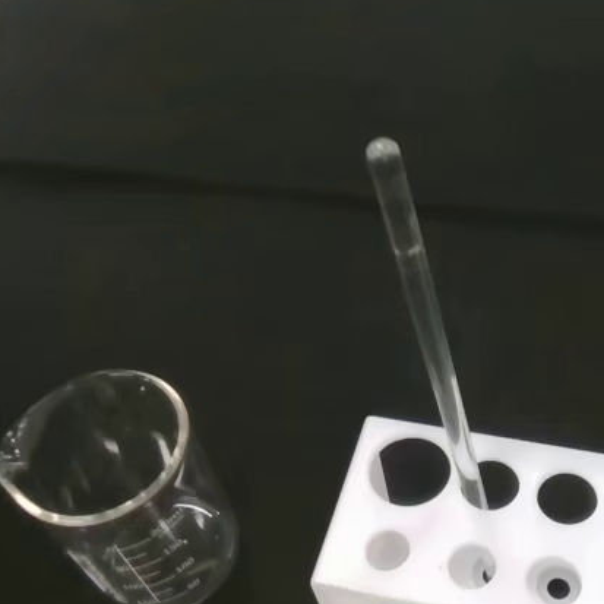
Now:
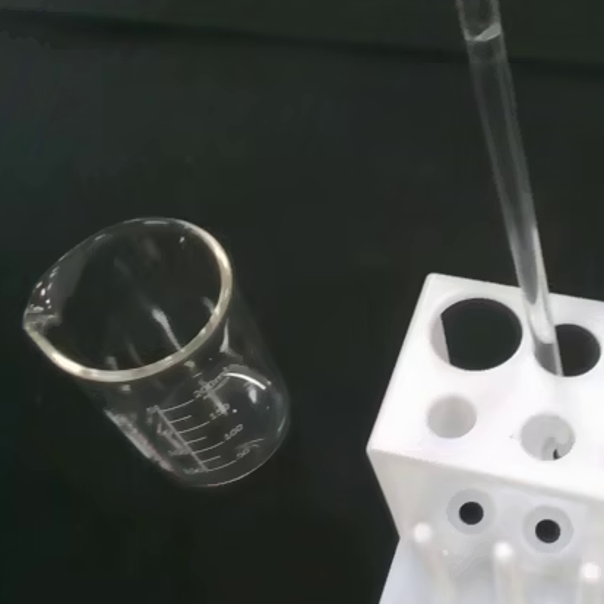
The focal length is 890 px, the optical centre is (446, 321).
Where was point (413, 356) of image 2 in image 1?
[352, 494]
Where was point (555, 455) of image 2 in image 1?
[484, 576]
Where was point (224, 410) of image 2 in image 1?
[177, 544]
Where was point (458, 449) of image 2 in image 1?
[392, 580]
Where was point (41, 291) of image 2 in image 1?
[11, 440]
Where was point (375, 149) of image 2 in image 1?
[318, 288]
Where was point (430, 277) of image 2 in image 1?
[368, 419]
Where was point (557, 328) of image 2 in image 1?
[481, 465]
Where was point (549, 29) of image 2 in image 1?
[474, 179]
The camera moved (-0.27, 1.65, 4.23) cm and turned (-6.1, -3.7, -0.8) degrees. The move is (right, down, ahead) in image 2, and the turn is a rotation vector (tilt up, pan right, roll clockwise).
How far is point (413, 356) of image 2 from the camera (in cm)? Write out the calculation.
In image 1: (352, 494)
Lens distortion: small
Corrected for the turn = (352, 494) rotated by (6.1, 3.7, 0.8) degrees = (409, 396)
Shift in y = 396 − 356 = 40 px
Pixels from centre = 396 − 321 = 75 px
Depth = (focal length × move down − pixels from centre × move ahead) / shift = (890 × 1.65 − 75 × 4.23) / 40 = (1468.5 − 317.25) / 40 = 1151.25 / 40 = 28.8 cm
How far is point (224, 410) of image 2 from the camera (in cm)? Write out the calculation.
In image 1: (177, 544)
Lens distortion: small
Corrected for the turn = (177, 544) rotated by (6.1, 3.7, 0.8) degrees = (241, 439)
Shift in y = 439 − 410 = 29 px
Pixels from centre = 439 − 321 = 118 px
Depth = (focal length × move down − pixels from centre × move ahead) / shift = (890 × 1.65 − 118 × 4.23) / 29 = (1468.5 − 499.14) / 29 = 969.36 / 29 = 33.4 cm
